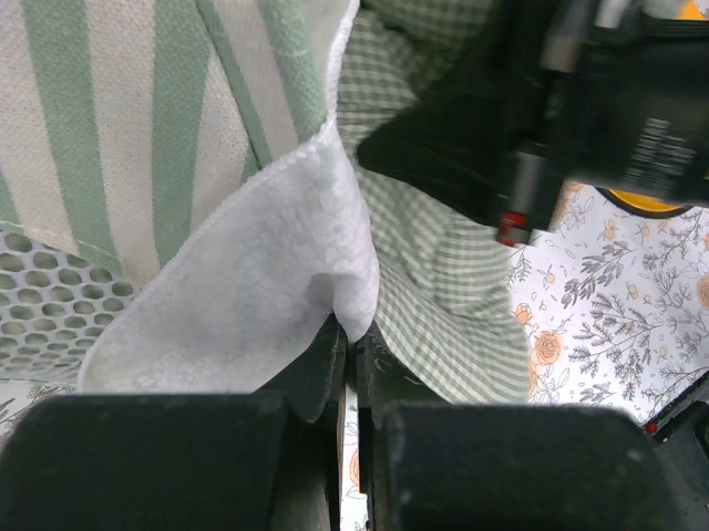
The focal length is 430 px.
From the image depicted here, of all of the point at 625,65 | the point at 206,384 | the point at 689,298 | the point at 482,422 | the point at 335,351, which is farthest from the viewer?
the point at 689,298

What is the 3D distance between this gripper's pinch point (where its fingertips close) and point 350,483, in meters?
0.22

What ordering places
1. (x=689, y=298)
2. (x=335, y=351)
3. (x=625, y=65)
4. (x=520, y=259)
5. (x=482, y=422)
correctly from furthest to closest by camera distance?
(x=689, y=298)
(x=520, y=259)
(x=625, y=65)
(x=335, y=351)
(x=482, y=422)

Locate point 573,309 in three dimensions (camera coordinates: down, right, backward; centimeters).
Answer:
(3.7, 20.4, -40.3)

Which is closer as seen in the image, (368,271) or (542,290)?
(368,271)

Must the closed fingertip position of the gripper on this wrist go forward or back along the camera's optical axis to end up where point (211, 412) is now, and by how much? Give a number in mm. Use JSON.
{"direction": "back", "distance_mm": 111}

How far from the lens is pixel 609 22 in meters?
0.12

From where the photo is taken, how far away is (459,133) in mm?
179

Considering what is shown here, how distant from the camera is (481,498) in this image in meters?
0.04

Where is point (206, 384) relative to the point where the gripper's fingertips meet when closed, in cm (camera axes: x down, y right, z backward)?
(2.4, -5.4, -1.2)

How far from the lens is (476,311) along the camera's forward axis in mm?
265

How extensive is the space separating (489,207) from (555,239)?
0.844 feet

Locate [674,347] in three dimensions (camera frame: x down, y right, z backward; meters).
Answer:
(0.079, 0.322, -0.432)

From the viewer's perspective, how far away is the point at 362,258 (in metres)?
0.12

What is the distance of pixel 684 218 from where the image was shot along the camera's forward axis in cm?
46.0

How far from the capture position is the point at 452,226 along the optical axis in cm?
24.7

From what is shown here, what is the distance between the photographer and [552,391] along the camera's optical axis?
384mm

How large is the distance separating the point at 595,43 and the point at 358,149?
0.404ft

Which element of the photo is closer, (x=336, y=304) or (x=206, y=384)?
(x=336, y=304)

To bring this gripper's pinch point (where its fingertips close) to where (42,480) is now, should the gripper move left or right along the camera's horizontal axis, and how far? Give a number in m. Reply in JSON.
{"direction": "left", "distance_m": 0.020}

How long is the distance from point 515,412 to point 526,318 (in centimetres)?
38.1

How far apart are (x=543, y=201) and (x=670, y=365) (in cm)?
38.5

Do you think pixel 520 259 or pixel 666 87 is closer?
pixel 666 87

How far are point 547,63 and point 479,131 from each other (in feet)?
0.15

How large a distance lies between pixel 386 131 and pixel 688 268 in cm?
42.5

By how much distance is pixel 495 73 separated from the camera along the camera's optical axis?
0.15 m

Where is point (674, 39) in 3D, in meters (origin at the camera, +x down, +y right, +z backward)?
(-0.069, 0.096, -0.129)
